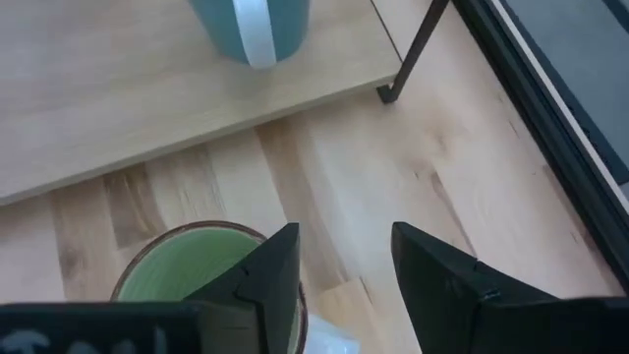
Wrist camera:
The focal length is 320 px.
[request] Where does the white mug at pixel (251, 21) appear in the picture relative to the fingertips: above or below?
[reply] Above
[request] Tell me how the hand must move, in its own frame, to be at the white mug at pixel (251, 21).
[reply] Left: 0.040 m, then up: 0.072 m, then forward: 0.065 m
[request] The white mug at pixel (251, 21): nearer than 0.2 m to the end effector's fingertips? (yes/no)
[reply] Yes
